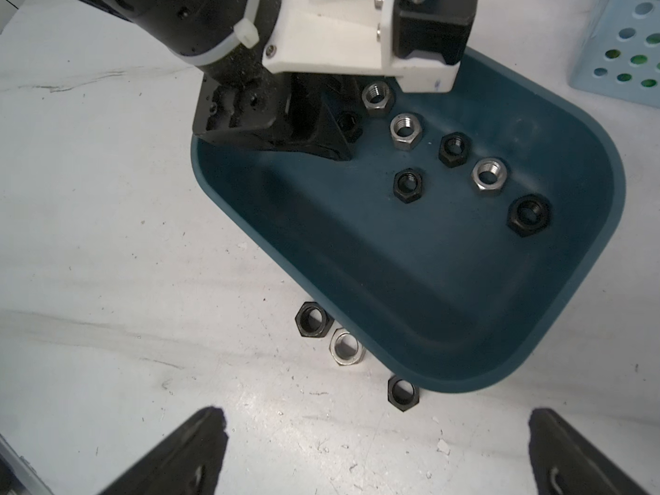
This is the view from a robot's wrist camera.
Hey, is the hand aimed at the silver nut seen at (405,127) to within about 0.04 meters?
Nope.
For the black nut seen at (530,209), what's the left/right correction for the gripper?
0.108 meters right.
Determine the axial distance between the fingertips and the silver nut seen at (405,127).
0.208 meters.
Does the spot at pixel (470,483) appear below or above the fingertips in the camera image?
Below.
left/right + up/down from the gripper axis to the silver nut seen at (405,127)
0.021 meters right, 0.054 meters up.
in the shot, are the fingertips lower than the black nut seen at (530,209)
Yep.
